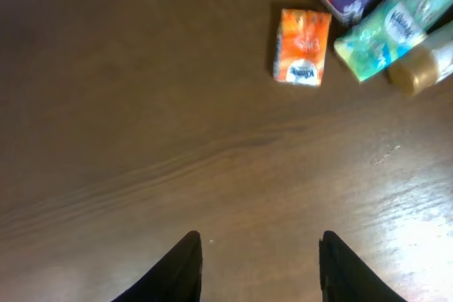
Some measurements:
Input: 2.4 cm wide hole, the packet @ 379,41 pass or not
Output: no
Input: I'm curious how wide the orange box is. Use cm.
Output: 5.4 cm
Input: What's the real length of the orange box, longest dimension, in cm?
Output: 7.8 cm
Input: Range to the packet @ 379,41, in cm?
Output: 29.4 cm
